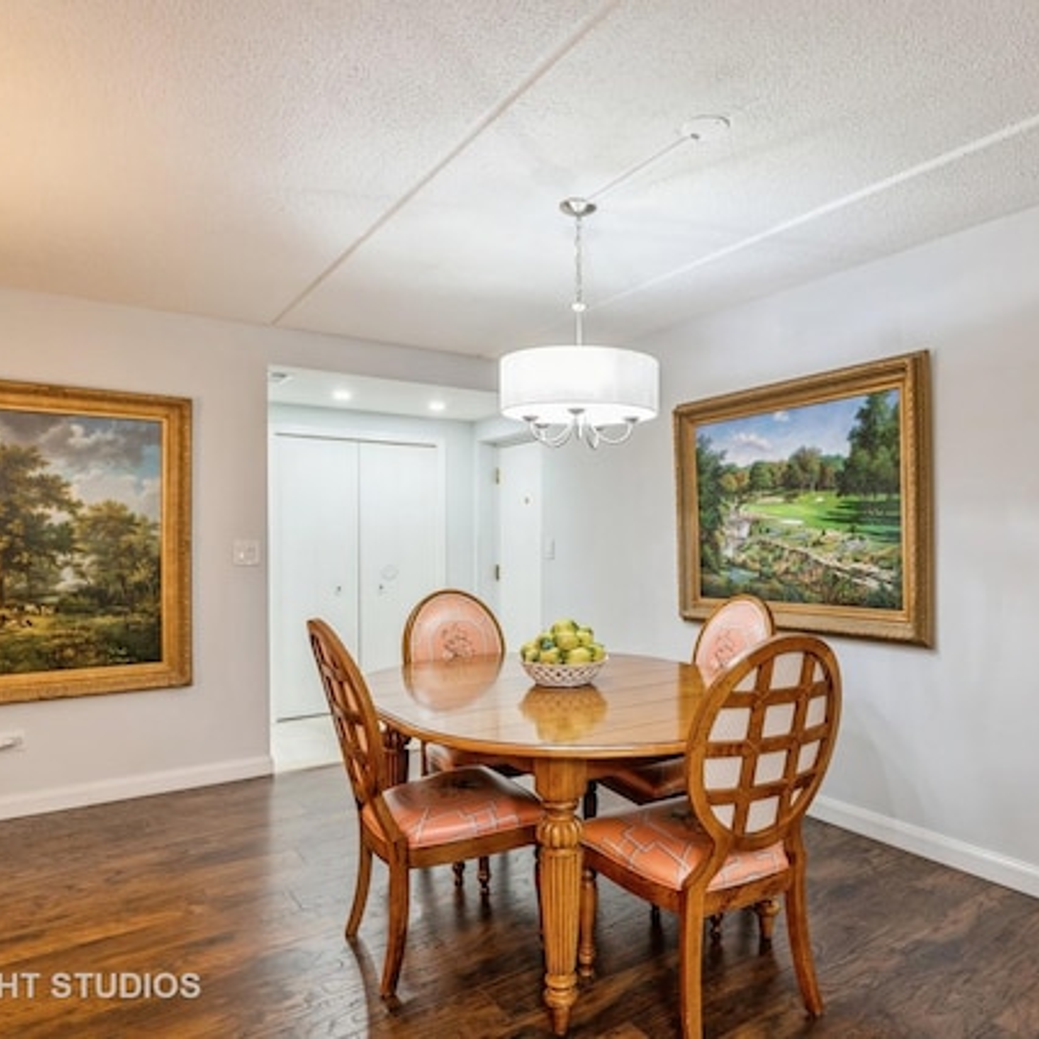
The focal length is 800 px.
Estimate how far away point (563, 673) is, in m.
2.57
